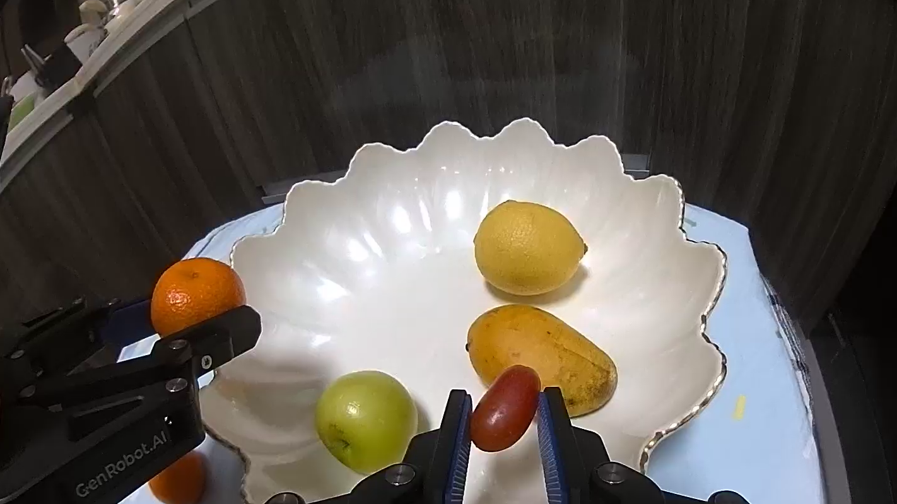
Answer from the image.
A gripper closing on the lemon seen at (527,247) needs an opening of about 6.1 cm.
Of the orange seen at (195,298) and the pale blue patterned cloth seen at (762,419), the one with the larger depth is the pale blue patterned cloth.
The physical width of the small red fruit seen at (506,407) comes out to 1.7 cm.
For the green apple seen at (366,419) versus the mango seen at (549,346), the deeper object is the mango.
